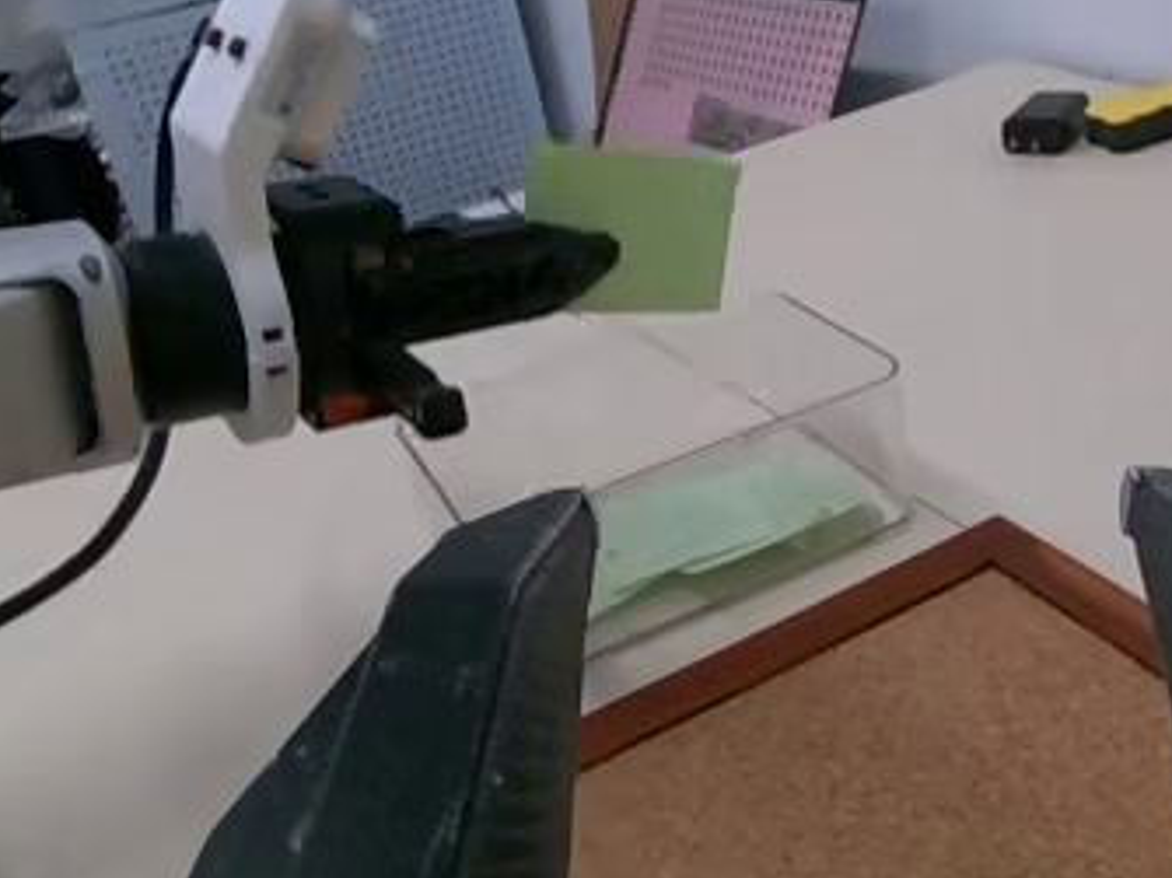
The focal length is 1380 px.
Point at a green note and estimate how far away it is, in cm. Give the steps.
Pixel: (666, 204)
Edge pixels: (620, 309), (636, 153)
Size in the image = sqrt((636 - 620)**2 + (309 - 153)**2) = 157 px
Real size ~ 5.1 cm
Distance = focal length * real size / size in the image = 1380 * 5.1 / 157 = 44.8 cm
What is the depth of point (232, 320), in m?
0.346
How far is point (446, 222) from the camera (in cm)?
39.4
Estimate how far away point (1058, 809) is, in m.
0.315
